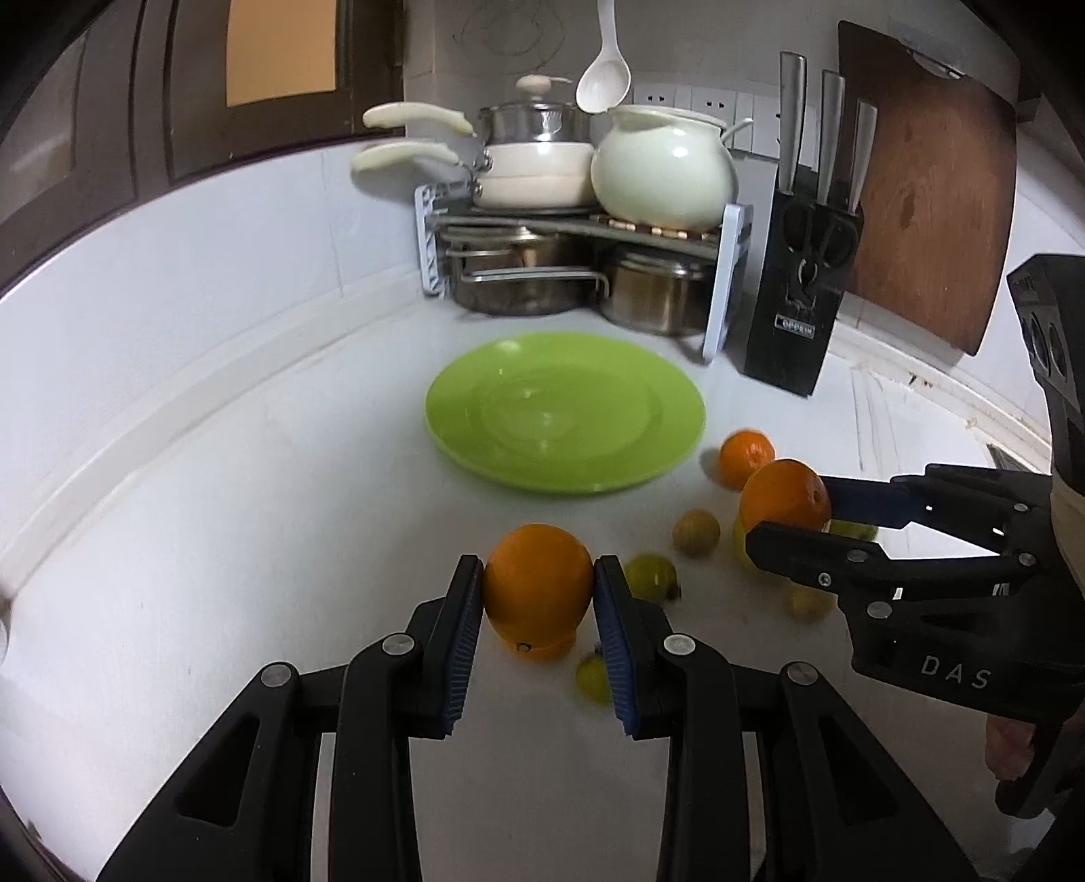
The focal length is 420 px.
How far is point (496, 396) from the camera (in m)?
0.347
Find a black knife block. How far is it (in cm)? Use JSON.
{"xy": [781, 332], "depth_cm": 34.7}
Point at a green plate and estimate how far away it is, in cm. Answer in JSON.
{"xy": [536, 412], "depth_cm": 33.1}
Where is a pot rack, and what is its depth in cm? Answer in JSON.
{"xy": [442, 206], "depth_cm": 47.9}
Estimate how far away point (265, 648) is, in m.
0.176
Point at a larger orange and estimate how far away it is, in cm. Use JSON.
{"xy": [536, 580], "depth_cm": 10.6}
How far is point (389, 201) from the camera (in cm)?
44.8
